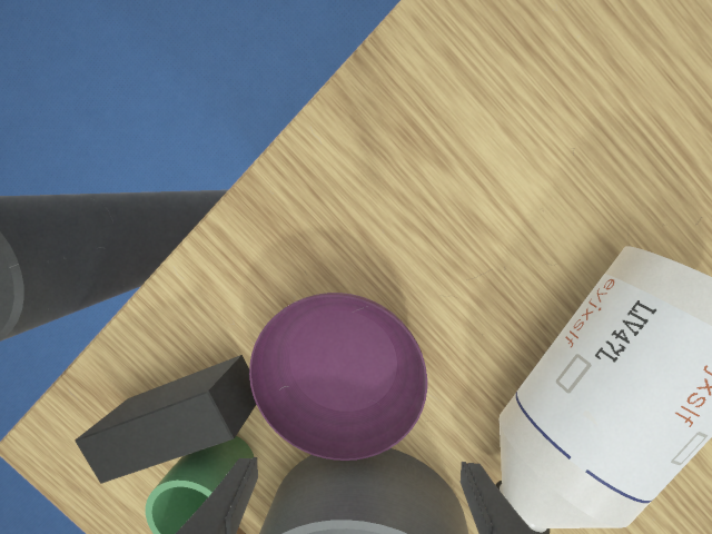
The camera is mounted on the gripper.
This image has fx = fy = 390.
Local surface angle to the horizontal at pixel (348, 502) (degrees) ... 90 deg
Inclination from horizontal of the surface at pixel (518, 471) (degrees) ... 64 deg
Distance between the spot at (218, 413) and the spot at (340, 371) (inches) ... 3 inches
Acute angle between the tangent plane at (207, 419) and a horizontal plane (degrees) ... 0 deg
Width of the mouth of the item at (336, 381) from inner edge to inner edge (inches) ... 4 inches
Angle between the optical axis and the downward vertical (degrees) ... 14 deg
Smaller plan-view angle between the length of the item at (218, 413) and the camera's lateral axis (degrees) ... 24 deg
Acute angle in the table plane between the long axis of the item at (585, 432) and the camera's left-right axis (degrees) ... 61 deg
